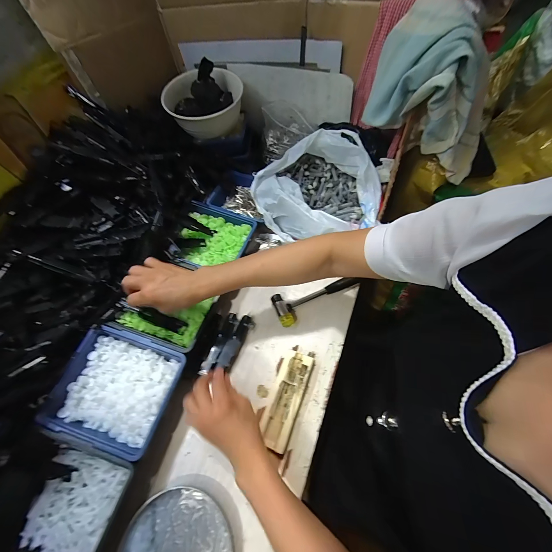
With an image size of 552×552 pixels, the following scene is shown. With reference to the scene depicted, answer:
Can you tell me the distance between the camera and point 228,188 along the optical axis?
23.56 inches

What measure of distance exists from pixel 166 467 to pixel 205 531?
9.6 cm

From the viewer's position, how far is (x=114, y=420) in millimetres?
367

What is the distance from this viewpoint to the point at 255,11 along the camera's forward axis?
19.18 inches

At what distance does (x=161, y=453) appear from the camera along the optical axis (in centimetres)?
38.1

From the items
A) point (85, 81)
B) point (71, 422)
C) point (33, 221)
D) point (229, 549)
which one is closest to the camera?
point (229, 549)

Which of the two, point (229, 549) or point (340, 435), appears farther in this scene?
point (340, 435)

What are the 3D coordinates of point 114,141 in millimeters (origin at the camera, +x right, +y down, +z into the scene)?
(-308, -256, 480)

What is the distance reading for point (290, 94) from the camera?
1.779ft

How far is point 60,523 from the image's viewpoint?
0.336 m

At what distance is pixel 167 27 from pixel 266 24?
224 mm

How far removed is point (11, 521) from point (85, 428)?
0.422 feet

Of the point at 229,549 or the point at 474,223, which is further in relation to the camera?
the point at 229,549

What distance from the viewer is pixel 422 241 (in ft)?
0.834

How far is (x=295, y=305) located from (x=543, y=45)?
2.390 ft

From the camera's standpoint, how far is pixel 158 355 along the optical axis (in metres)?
0.406

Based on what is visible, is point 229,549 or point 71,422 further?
point 71,422

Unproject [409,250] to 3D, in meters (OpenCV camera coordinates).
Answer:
(0.139, -0.027, 0.263)

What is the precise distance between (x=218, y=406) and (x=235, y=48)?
0.657 m

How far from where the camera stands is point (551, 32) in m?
0.499

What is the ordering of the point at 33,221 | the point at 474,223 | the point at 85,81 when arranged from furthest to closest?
the point at 85,81 → the point at 33,221 → the point at 474,223

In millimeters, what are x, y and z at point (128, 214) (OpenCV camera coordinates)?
(-276, -114, 469)

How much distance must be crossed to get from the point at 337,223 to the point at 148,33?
0.551m
